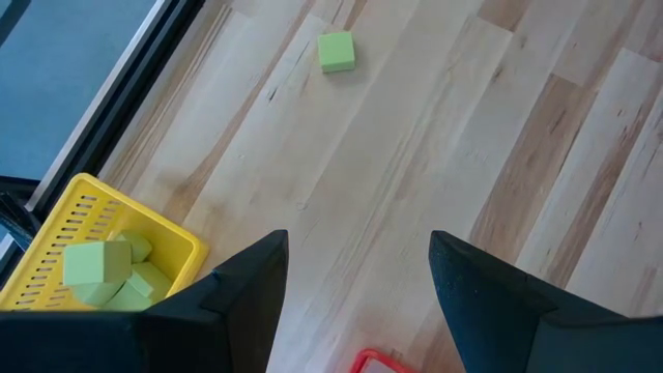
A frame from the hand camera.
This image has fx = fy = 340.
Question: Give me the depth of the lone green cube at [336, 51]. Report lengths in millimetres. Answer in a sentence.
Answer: The lone green cube at [336, 51] sits 298 millimetres from the camera.

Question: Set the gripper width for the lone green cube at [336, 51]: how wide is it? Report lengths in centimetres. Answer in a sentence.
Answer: A gripper closing on the lone green cube at [336, 51] needs an opening of about 3.2 centimetres.

